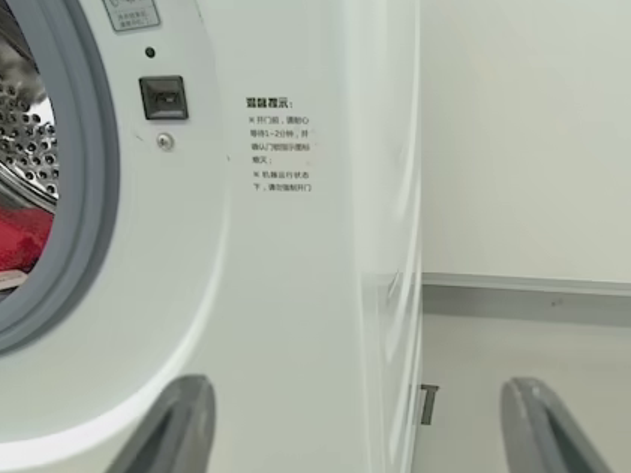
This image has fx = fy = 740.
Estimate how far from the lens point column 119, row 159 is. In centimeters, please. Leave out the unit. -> 37.9
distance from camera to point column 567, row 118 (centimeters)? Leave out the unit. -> 85.9
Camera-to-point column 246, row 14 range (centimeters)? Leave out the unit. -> 32.7
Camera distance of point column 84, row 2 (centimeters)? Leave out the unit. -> 35.2
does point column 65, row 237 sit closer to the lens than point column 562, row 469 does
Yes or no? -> no
